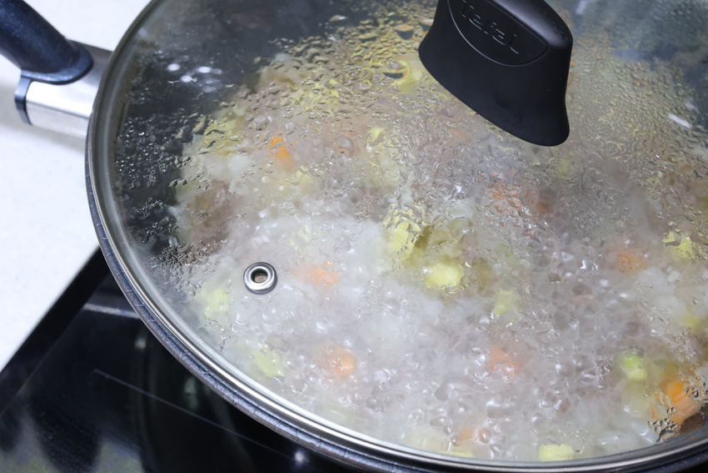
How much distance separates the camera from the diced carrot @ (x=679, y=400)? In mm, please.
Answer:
roughly 246 millimeters
